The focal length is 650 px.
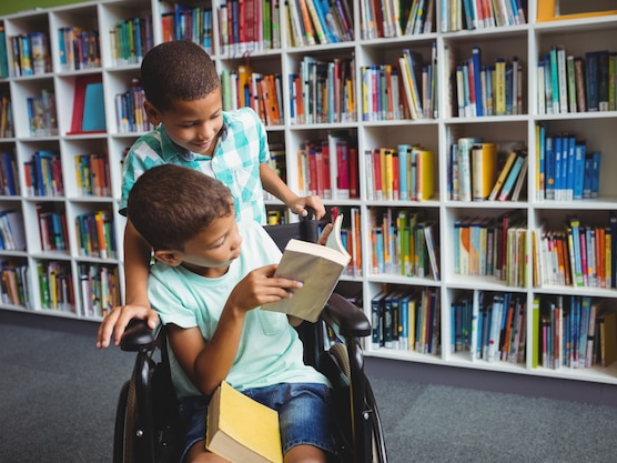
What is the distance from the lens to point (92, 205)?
3.88 meters

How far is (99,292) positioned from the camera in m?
3.72

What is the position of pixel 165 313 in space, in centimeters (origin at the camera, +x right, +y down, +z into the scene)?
(-30, 17, 135)

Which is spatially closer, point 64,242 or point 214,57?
point 214,57

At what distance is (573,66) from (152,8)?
206 centimetres

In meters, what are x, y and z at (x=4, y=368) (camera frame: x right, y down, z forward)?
(-1.56, 0.70, 3.30)

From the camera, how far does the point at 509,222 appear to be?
8.99ft

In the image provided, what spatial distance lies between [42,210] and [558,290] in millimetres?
2976

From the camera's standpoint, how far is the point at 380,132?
120 inches

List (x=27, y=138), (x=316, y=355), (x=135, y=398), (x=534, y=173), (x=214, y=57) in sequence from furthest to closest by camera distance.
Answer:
(x=27, y=138)
(x=214, y=57)
(x=534, y=173)
(x=316, y=355)
(x=135, y=398)

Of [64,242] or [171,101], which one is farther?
[64,242]

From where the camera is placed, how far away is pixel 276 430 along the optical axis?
1307 mm

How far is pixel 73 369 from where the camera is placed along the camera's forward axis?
3.25m

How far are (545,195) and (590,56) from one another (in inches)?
22.0

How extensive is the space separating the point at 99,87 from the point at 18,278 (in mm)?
1322

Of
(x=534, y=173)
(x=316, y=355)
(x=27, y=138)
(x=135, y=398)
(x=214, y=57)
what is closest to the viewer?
(x=135, y=398)

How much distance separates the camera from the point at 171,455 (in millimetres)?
1301

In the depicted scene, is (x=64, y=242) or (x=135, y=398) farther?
(x=64, y=242)

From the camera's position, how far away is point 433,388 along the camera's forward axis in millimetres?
2870

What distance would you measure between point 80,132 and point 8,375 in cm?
137

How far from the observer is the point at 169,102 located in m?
1.47

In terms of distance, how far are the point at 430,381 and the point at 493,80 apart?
133 centimetres

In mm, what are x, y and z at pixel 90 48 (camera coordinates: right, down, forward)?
(-1198, -1006, 3544)
